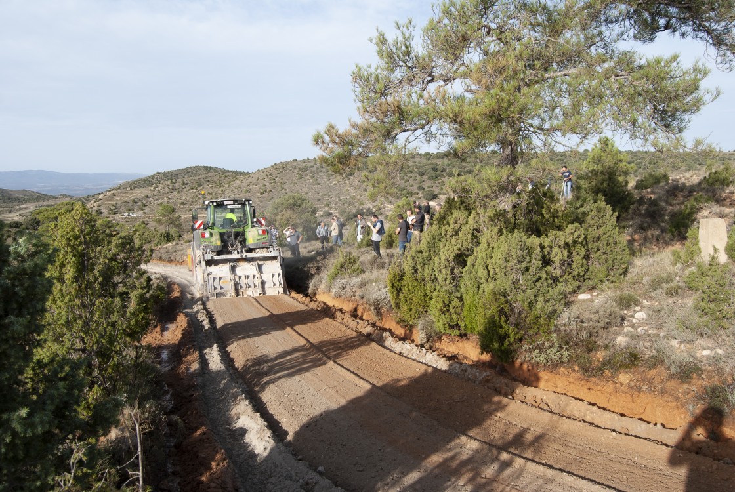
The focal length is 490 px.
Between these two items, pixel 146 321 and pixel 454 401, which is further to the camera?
pixel 146 321

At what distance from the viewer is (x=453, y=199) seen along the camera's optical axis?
1132 cm

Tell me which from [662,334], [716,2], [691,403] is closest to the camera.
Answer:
[691,403]

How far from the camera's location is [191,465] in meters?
5.72

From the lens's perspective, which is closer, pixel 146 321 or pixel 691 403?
pixel 691 403

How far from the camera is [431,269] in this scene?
10500 millimetres

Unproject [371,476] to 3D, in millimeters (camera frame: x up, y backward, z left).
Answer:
(-2525, -5355, -47)

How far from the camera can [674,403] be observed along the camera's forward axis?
20.5 feet

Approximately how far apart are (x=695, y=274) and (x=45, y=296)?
8.32 meters

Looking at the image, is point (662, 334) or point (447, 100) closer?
point (662, 334)

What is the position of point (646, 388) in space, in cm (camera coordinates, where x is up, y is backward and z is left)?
(-193, -662, -378)

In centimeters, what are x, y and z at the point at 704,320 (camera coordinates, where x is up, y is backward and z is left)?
(-103, -675, -465)

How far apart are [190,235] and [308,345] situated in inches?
1360

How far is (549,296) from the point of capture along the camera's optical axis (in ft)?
27.5

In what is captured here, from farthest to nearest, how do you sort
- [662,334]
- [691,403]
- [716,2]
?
[716,2] > [662,334] > [691,403]

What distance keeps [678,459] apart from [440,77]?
323 inches

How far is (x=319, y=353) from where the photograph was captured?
31.6 feet

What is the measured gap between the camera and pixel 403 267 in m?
11.3

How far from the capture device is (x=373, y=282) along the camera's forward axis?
13742 millimetres

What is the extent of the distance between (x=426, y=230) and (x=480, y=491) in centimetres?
675

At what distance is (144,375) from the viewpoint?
25.4 ft

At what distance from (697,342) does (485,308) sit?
10.2ft

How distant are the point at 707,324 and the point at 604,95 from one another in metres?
4.26
